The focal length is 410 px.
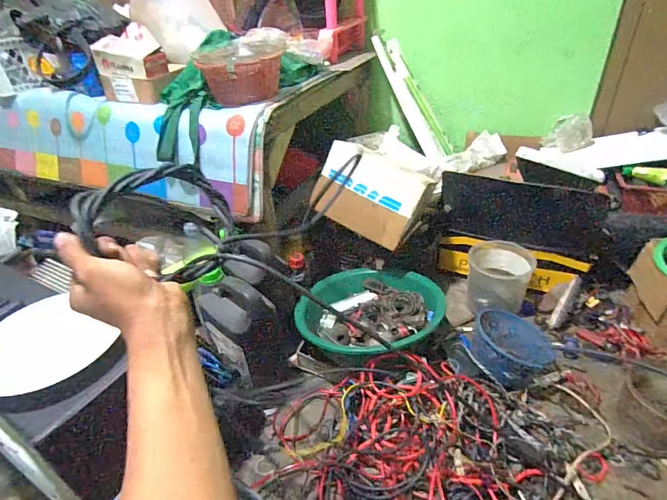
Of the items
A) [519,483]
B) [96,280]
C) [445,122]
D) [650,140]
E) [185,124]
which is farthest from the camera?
[445,122]

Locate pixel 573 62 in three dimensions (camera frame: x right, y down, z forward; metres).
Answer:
(0.668, -0.523, 1.132)

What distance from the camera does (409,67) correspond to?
4.200 ft

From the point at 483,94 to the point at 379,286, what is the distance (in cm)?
72.2

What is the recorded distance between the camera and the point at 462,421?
0.80 meters

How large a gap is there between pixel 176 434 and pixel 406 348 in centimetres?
63.6

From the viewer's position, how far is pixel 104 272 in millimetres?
336

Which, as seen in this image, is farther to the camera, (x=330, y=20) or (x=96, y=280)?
(x=330, y=20)

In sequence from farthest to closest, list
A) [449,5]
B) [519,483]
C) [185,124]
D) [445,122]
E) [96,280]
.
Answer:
1. [445,122]
2. [449,5]
3. [185,124]
4. [519,483]
5. [96,280]

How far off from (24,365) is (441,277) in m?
1.04

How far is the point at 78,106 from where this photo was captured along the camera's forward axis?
39.76 inches

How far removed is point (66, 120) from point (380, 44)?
0.89 metres

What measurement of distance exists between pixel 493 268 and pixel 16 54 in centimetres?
142.3

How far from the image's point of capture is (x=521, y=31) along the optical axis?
3.771 ft

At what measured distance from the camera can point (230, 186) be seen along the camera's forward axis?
0.90 m

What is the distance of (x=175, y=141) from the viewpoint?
906 mm

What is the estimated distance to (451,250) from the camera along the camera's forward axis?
1231 millimetres

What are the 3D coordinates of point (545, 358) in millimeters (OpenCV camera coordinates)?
(508, 261, 975)

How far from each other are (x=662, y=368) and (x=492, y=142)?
0.73m

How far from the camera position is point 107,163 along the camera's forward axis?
989 mm

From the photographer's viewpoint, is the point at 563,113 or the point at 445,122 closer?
the point at 563,113

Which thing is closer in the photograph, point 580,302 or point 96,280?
point 96,280

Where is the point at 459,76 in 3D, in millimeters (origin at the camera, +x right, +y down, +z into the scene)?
(396, -545, 1275)
